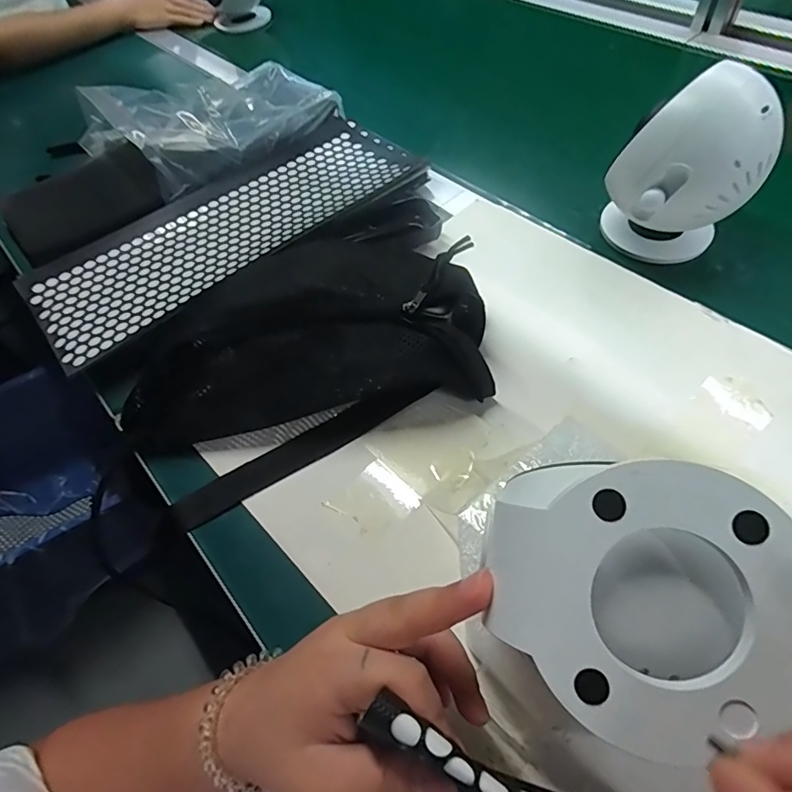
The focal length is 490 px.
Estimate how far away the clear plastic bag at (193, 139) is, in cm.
53.5
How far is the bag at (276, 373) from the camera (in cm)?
35.4
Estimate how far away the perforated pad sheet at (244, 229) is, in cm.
46.2
